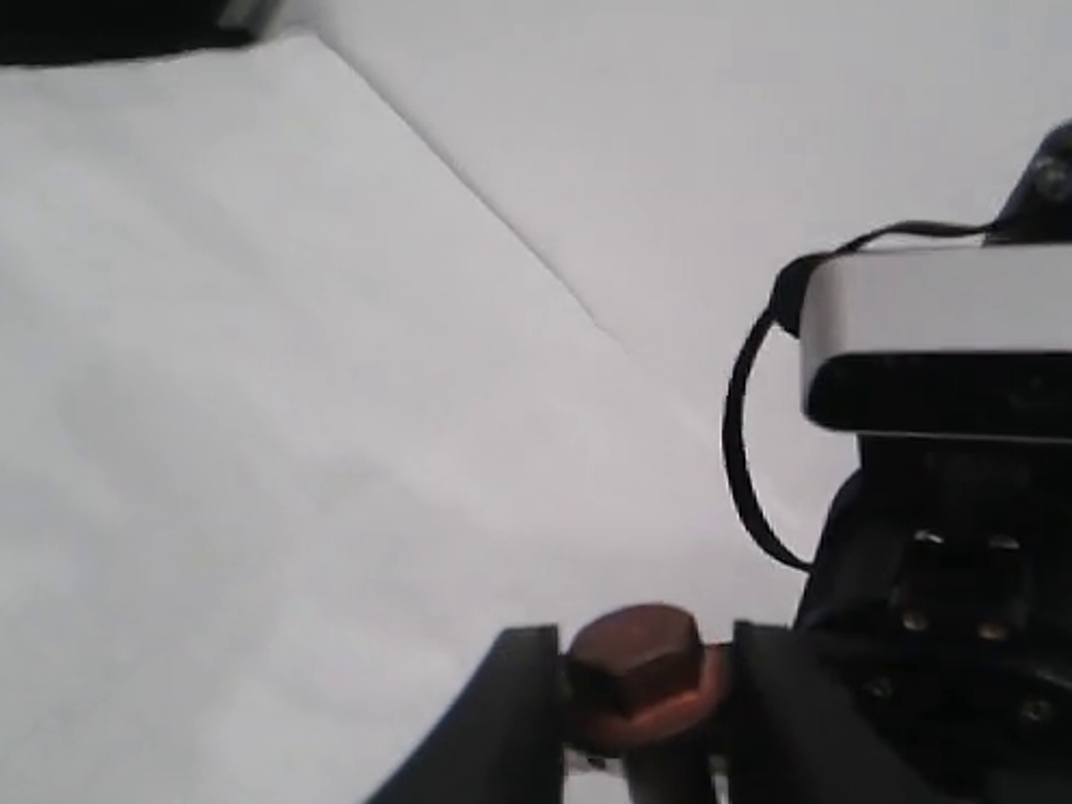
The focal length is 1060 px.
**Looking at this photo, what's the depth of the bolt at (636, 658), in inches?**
4.2 inches

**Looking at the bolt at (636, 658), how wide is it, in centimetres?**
1.4 centimetres

